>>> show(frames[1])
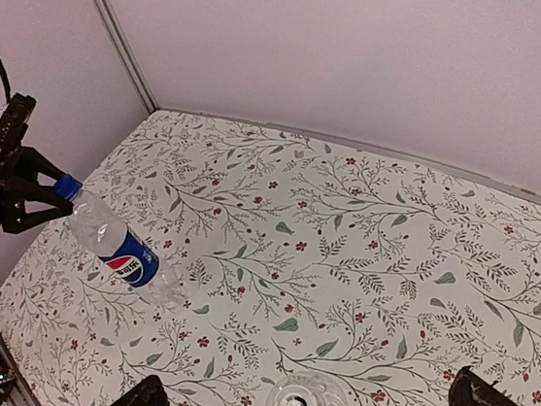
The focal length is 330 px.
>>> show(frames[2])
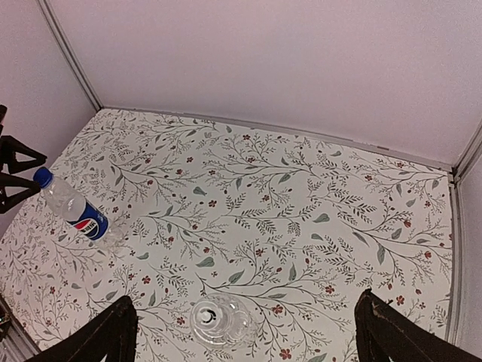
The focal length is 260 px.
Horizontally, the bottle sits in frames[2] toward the left.
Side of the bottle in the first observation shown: left.
